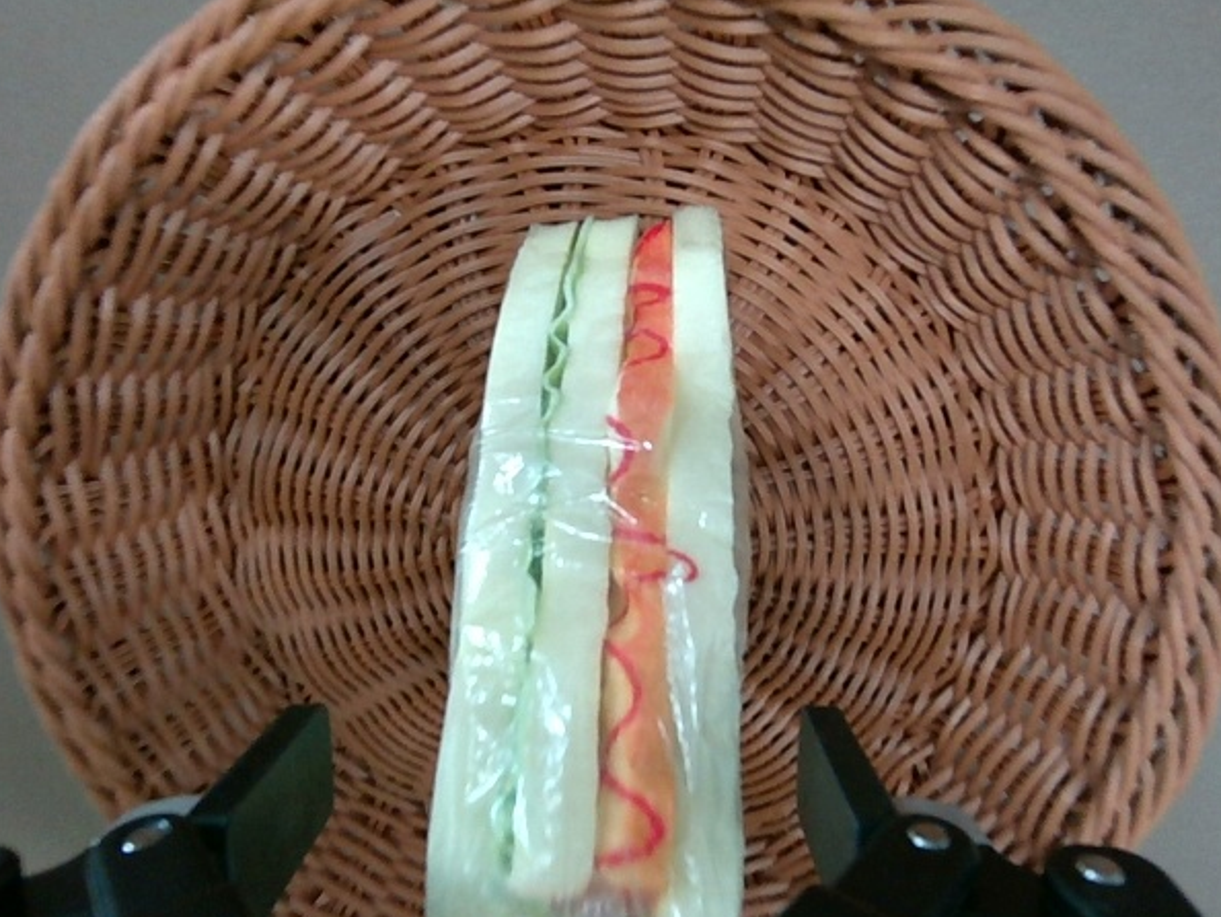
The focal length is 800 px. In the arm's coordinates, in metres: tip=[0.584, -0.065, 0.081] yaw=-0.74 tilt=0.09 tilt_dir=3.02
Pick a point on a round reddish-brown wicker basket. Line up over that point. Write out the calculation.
Round reddish-brown wicker basket: at (995, 371)
Where the gripper would land: (571, 718)
Error right in the picture ≈ 0.101 m
Error up in the picture ≈ 0.064 m
Picture right, in the arm's axes = (cos(yaw), sin(yaw)) = (cos(-0.74), sin(-0.74)) = (0.738, -0.674)
Picture up, in the arm's axes = (-sin(yaw), cos(yaw)) = (0.674, 0.738)
Move = error right · picture right + error up · picture up = 0.101 · (0.738, -0.674) + 0.064 · (0.674, 0.738) = (0.118, -0.021) m
Target = tip + move = (0.584, -0.065) + (0.118, -0.021) = (0.702, -0.086) m
Distance to move = √(0.118² + (-0.021)²) = 0.120 m
Lined up before moving (within 0.02 m)? 0.120 ≥ 0.02, so no
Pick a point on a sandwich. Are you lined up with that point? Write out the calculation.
Sandwich: at (595, 576)
Where the gripper would land: (571, 718)
Error right in the picture ≈ 0.008 m
Error up in the picture ≈ 0.039 m
Picture right, in the arm's axes = (cos(yaw), sin(yaw)) = (cos(-0.74), sin(-0.74)) = (0.738, -0.674)
Picture up, in the arm's axes = (-sin(yaw), cos(yaw)) = (0.674, 0.738)
Move = error right · picture right + error up · picture up = 0.008 · (0.738, -0.674) + 0.039 · (0.674, 0.738) = (0.032, 0.023) m
Target = tip + move = (0.584, -0.065) + (0.032, 0.023) = (0.616, -0.042) m
Distance to move = √(0.032² + 0.023²) = 0.039 m
Lined up (within 0.02 m)? 0.039 ≥ 0.02, so no
